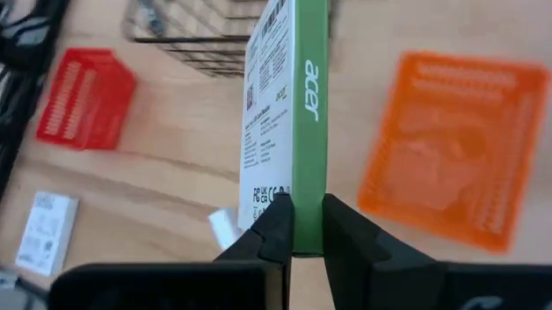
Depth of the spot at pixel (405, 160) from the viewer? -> Approximately 29.6 centimetres.
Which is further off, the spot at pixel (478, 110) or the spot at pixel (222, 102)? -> The spot at pixel (222, 102).
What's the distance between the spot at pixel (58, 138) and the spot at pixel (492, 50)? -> Roughly 59.4 centimetres.
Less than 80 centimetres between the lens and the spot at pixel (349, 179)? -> Yep.
